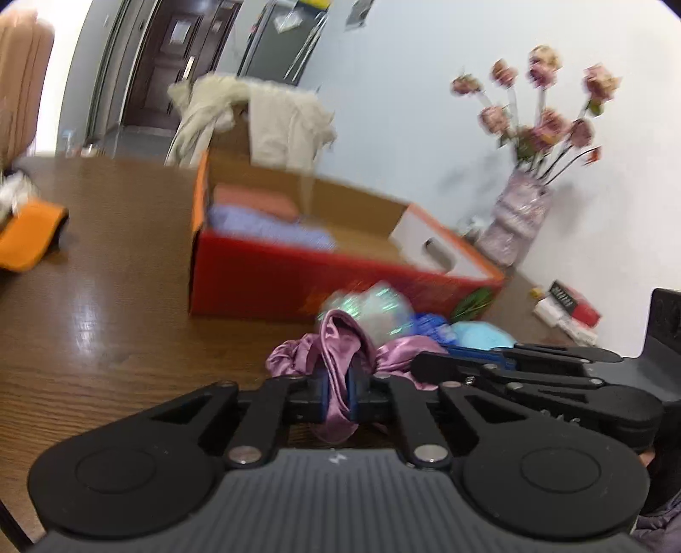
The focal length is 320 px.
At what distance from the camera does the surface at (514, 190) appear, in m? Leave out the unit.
0.666
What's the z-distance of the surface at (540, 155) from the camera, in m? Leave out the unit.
0.596
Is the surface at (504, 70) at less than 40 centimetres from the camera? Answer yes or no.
no
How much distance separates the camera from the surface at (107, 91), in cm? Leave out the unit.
238.3
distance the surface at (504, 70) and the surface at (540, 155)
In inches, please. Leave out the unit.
9.0
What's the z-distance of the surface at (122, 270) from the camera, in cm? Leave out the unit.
21.9
